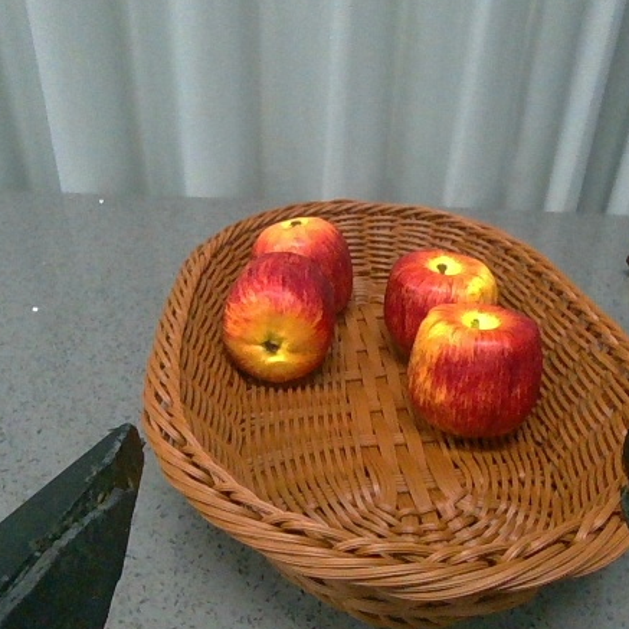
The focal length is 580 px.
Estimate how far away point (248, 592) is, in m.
0.237
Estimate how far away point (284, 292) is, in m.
0.310
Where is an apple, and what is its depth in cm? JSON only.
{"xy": [477, 353], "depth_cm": 27.0}
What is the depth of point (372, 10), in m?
0.578
